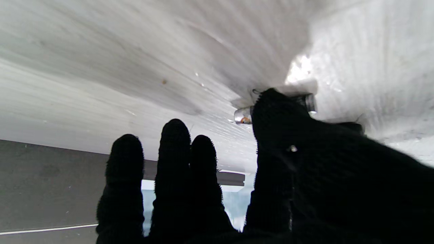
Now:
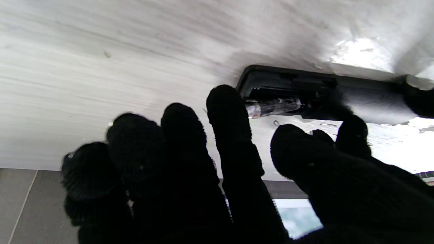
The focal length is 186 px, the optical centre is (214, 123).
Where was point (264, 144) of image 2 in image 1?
[232, 151]
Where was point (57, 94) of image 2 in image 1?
[55, 87]
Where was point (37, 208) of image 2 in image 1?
out of view
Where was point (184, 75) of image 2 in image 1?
[220, 109]
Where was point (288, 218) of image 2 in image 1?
hidden
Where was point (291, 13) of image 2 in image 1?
[336, 104]
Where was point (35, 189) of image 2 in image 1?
out of view
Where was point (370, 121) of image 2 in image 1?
hidden
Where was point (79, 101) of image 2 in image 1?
[81, 98]
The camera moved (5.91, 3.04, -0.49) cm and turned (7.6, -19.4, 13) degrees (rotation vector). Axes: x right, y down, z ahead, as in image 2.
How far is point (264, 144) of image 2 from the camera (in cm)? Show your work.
Same point in image 1: (232, 151)
Lens distortion: small
Corrected for the turn = (232, 151) rotated by (-7.6, 19.4, -13) degrees = (312, 168)
Shift in x = 312 - 264 = 48 px
Pixels from centre = 312 - 214 = 98 px
Depth = (focal length × move right - pixels from centre × move ahead) / shift = (186 × 5.91 - 98 × (-0.49)) / 48 = (1099.26 - (-48.02)) / 48 = 1147.28 / 48 = 23.9 cm
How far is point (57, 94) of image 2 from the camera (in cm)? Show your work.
Same point in image 1: (55, 87)
Lens distortion: small
Corrected for the turn = (55, 87) rotated by (-7.6, 19.4, -13) degrees = (142, 140)
Shift in x = 142 - 57 = 85 px
Pixels from centre = 142 - 214 = -72 px
Depth = (focal length × move right - pixels from centre × move ahead) / shift = (186 × 5.91 - (-72) × (-0.49)) / 85 = (1099.26 - 35.28) / 85 = 1063.98 / 85 = 12.5 cm
